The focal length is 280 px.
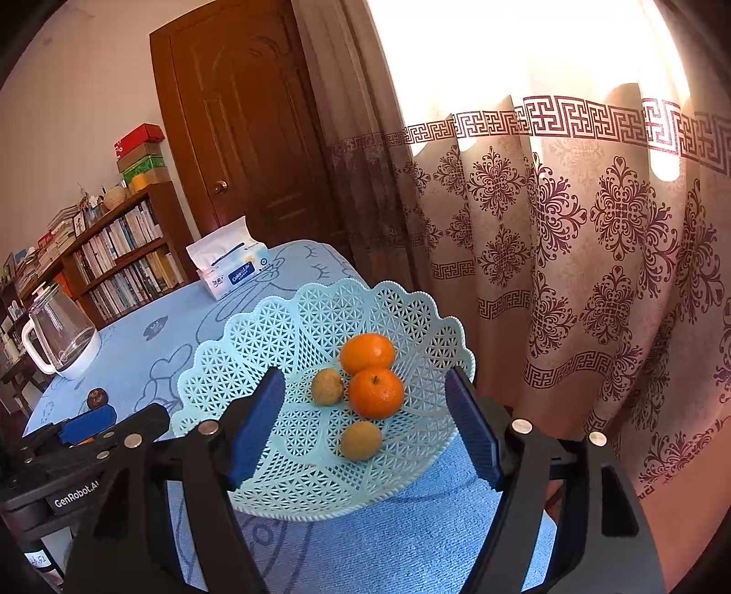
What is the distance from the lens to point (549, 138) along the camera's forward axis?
223 mm

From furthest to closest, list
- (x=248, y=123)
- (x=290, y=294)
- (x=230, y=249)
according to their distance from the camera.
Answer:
1. (x=248, y=123)
2. (x=230, y=249)
3. (x=290, y=294)

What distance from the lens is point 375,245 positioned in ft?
3.642

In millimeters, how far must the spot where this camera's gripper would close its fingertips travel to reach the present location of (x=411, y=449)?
64

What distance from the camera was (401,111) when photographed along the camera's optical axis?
60.1 centimetres

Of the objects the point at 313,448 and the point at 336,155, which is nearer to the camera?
the point at 313,448

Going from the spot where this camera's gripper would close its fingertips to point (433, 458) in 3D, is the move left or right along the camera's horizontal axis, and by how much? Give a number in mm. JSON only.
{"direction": "right", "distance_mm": 32}

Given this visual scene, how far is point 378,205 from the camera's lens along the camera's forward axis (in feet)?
3.342

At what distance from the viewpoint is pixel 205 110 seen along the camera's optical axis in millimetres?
1015

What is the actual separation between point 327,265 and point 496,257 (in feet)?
1.134

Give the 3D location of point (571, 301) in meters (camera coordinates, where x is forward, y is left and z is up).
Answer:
(0.312, -0.290, -0.003)

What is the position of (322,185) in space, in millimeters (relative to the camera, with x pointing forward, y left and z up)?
(1341, 202, 581)

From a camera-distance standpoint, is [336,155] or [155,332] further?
[336,155]

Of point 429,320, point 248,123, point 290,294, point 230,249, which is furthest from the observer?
point 248,123

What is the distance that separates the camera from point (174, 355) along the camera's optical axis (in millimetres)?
321

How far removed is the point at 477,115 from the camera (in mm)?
394

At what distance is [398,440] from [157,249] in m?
1.417

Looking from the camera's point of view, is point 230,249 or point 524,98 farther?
point 230,249

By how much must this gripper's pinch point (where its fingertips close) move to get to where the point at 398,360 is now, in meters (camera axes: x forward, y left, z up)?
(0.100, -0.029, -0.014)

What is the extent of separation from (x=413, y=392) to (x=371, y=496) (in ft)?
0.331

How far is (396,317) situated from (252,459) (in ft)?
0.607

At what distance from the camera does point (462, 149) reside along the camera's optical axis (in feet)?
1.479

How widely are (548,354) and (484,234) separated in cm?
26.6

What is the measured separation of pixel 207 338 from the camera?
0.339 meters

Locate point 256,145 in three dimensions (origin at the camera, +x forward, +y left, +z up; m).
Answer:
(1.177, 0.527, 0.766)

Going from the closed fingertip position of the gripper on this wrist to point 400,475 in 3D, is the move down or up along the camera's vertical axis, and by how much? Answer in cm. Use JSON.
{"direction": "down", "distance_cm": 5.4}

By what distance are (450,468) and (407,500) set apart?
0.033 meters
